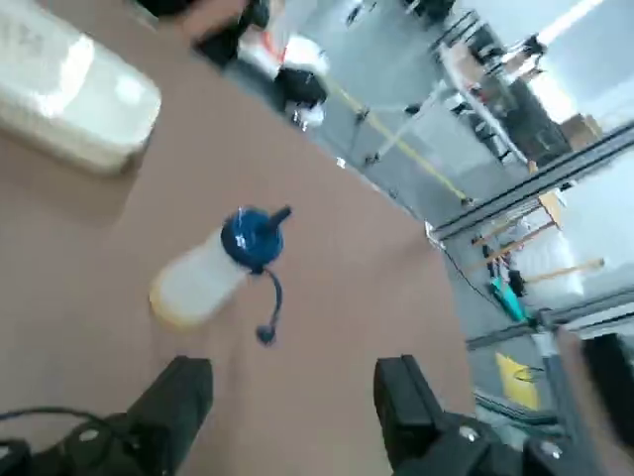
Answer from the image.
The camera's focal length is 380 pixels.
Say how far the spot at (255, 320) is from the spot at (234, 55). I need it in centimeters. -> About 98.4 centimeters.
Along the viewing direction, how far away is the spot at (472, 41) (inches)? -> About 90.1 inches.
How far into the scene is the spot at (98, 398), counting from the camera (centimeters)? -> About 33.4 centimeters.
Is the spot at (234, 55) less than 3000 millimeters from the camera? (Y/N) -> Y.
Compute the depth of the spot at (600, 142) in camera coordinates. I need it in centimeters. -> About 72.2 centimeters.
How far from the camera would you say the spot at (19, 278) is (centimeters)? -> About 33.5 centimeters.
